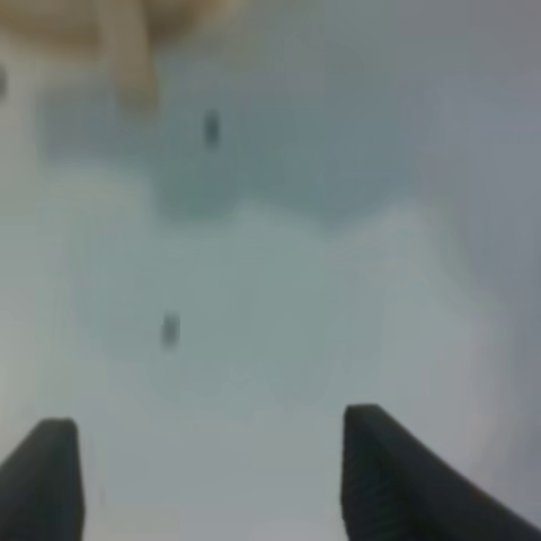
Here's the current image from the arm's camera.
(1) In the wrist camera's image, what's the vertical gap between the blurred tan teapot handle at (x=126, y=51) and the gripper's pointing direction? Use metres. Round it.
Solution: I'd say 0.05 m up.
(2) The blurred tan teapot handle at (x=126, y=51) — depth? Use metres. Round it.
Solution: 0.21 m, roughly.
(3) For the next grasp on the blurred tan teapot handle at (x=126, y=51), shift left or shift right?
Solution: That's left.
